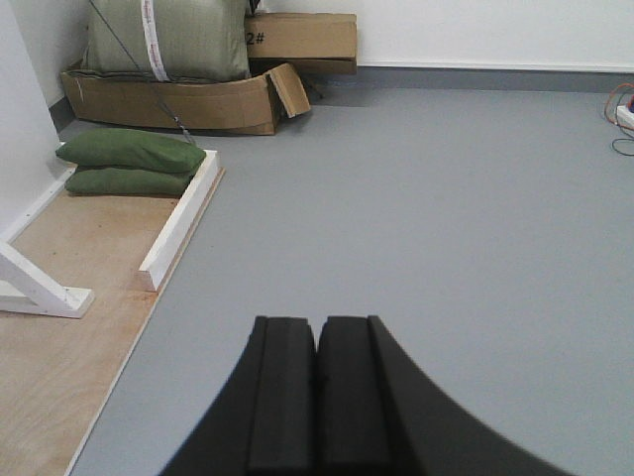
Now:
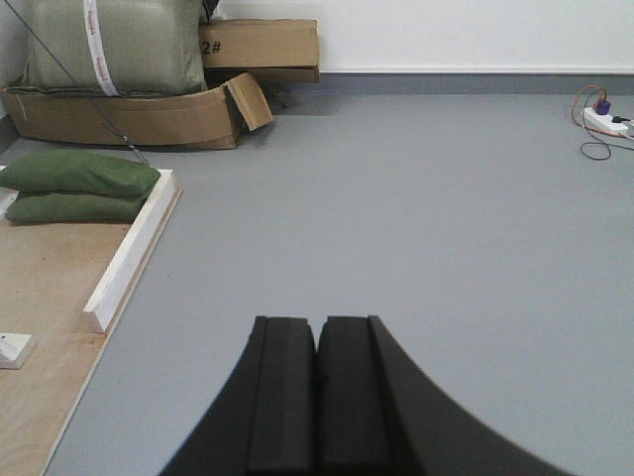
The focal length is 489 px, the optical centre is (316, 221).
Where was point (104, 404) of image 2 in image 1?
[156, 351]
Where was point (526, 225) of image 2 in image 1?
[554, 213]
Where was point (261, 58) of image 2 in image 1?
[302, 49]
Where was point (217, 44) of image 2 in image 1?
[260, 35]
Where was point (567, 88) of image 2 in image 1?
[601, 86]
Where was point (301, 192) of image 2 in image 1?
[336, 176]
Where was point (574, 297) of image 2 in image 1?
[598, 280]
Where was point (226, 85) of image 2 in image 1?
[268, 74]
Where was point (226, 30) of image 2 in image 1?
[269, 22]
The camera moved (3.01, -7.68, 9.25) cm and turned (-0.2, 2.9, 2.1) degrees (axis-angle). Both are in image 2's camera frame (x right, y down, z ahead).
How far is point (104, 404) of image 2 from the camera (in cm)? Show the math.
In image 1: (156, 351)
Lens distortion: small
Corrected for the turn = (156, 351) rotated by (0.2, -2.9, -2.1) degrees = (133, 358)
Disparity in y = 358 - 404 = -46 px
Pixels from centre = 358 - 221 = 137 px
Depth = (focal length * move down - pixels from centre * move ahead) / disparity = (489 * (-7.68) - 137 * 9.25) / (-46) = (-3755.52 - 1267.25) / (-46) = -5022.77 / (-46) = 109.2 cm
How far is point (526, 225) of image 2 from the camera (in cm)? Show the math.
In image 1: (554, 213)
Lens distortion: small
Corrected for the turn = (554, 213) rotated by (0.2, -2.9, -2.1) degrees = (524, 203)
Disparity in y = 203 - 225 = -22 px
Pixels from centre = 203 - 221 = -18 px
Depth = (focal length * move down - pixels from centre * move ahead) / disparity = (489 * (-7.68) - (-18) * 9.25) / (-22) = (-3755.52 - (-166.5)) / (-22) = -3589.02 / (-22) = 163.1 cm
